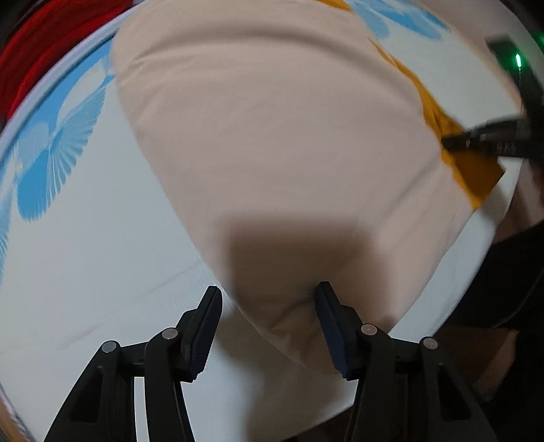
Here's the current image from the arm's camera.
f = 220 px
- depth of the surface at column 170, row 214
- Around 15.7 cm.
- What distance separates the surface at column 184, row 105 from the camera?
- Estimated at 17.4 cm.
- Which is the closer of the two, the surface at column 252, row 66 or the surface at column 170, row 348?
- Should be the surface at column 170, row 348.
